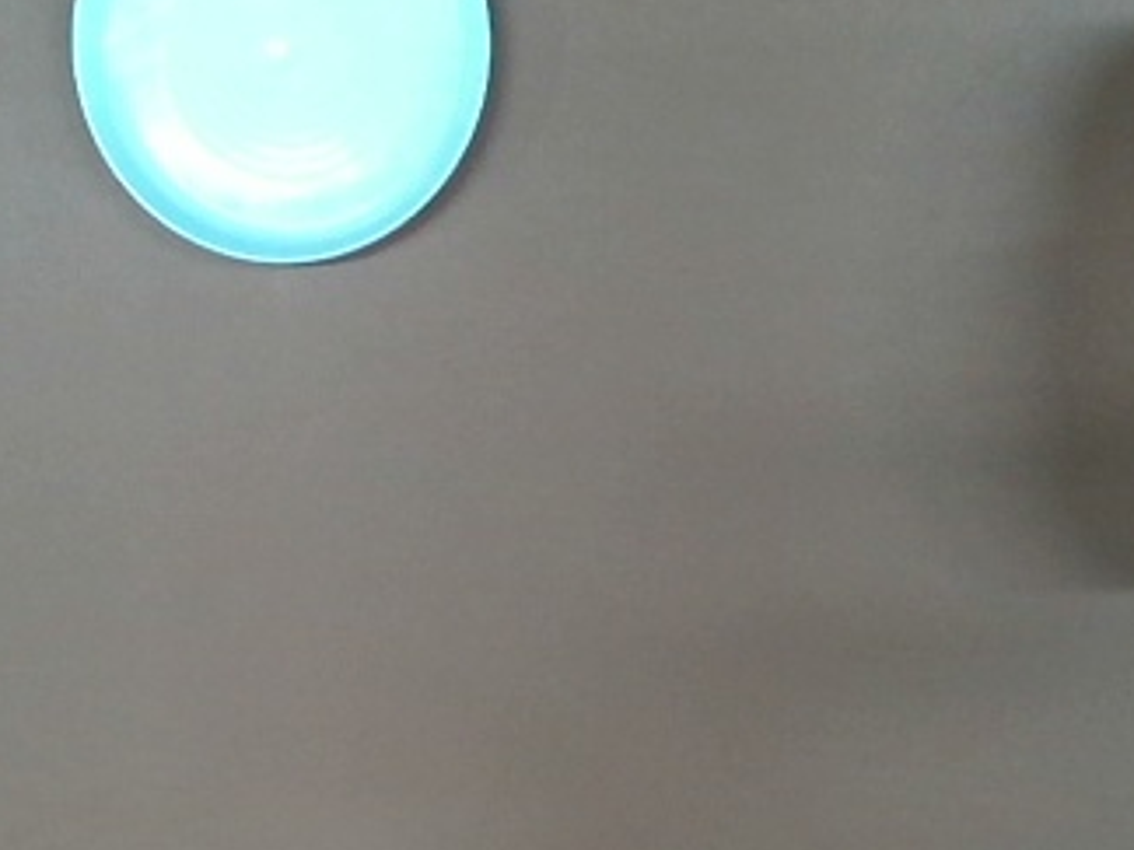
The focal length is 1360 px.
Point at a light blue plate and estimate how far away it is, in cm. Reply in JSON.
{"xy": [285, 12], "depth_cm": 60.3}
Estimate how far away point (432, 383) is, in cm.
64.0
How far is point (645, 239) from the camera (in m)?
0.623
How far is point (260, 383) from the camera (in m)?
0.644
